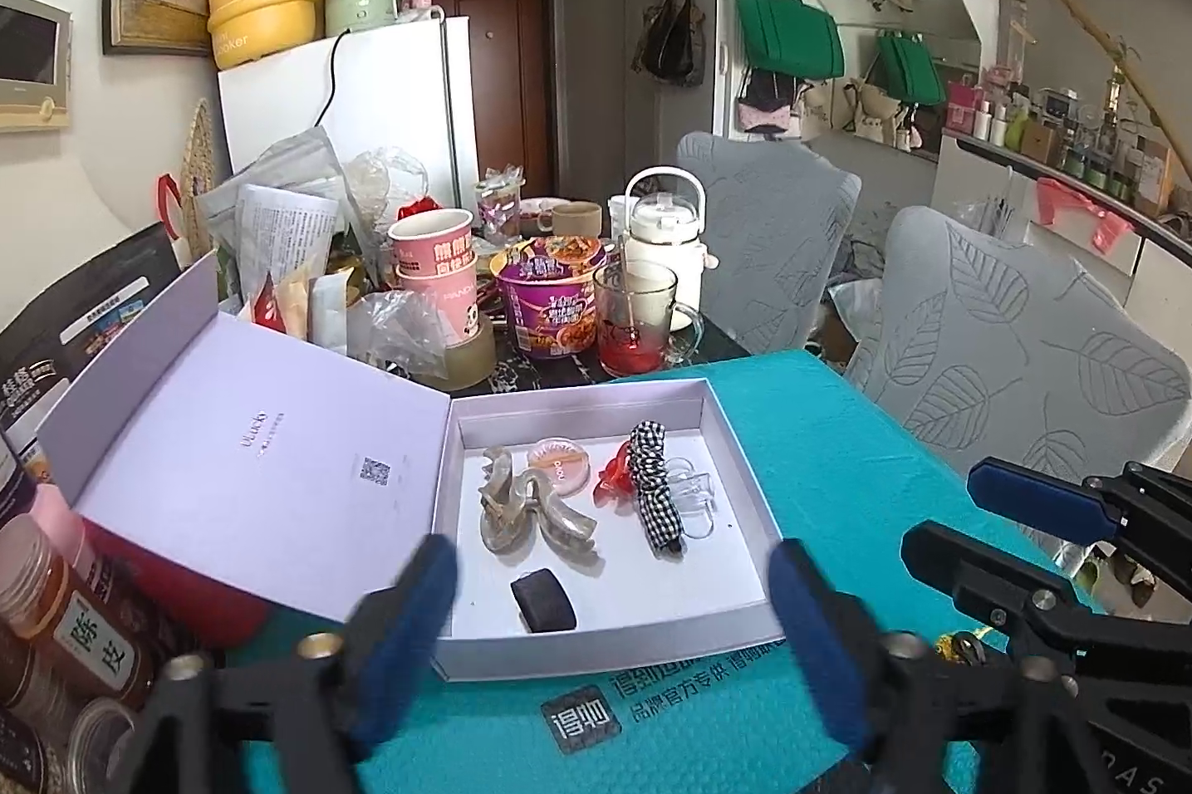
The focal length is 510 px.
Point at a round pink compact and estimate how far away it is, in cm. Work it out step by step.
Location: (560, 463)
Opposite edges: (539, 441), (585, 485)
Size in pixels = sqrt((585 - 539)^2 + (485 - 441)^2) = 64 px
Actual size: about 5.2 cm
Depth = focal length * actual size / size in pixels = 510 * 5.2 / 64 = 41.4 cm
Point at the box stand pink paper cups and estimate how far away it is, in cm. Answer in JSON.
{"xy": [436, 258], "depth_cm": 43.2}
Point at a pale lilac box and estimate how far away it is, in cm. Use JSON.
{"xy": [742, 474], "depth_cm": 34.4}
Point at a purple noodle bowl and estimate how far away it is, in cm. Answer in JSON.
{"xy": [551, 301], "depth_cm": 50.8}
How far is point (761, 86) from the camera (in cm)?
155.3
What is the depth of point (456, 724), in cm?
24.1
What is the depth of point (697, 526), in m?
0.358
